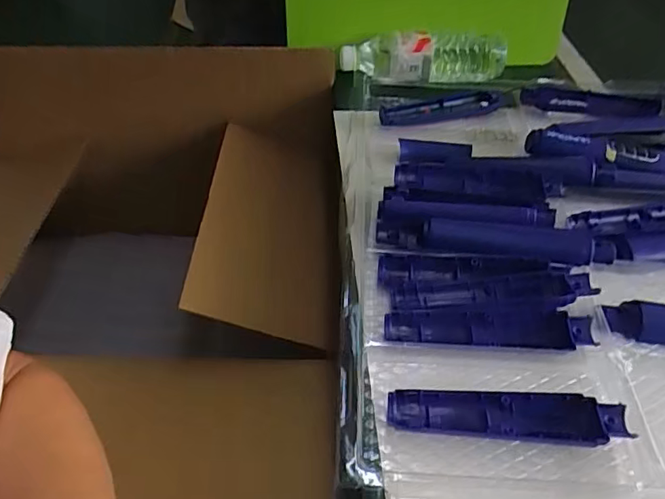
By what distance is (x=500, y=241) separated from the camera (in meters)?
0.494

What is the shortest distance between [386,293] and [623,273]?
0.218m

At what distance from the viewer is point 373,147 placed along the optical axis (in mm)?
657

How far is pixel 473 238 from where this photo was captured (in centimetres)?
49.6

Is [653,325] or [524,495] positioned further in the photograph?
[653,325]

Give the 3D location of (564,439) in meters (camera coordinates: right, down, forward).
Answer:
(0.161, 0.132, 0.373)

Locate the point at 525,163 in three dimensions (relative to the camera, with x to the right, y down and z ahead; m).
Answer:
(0.207, -0.092, 0.576)

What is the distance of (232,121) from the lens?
2.597 feet

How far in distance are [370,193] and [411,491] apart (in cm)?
30.0

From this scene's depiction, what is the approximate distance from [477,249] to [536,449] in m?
0.180

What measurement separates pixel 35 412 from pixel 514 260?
0.394m

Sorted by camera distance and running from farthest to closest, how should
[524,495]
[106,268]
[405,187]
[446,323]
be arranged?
[106,268] → [405,187] → [446,323] → [524,495]

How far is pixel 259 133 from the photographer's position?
80.6cm

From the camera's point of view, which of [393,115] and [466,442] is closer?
[466,442]

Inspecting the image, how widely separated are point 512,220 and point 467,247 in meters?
0.057

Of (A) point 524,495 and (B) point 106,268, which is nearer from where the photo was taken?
(A) point 524,495

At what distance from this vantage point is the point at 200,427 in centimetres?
71.9

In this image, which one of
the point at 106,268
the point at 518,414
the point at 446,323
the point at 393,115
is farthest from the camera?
the point at 106,268

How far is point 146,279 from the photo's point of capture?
0.915m

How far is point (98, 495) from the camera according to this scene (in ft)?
0.955

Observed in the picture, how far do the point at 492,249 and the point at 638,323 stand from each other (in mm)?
134

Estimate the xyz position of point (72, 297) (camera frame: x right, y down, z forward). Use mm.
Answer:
(-456, 84, 939)

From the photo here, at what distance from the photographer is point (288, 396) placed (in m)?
0.674
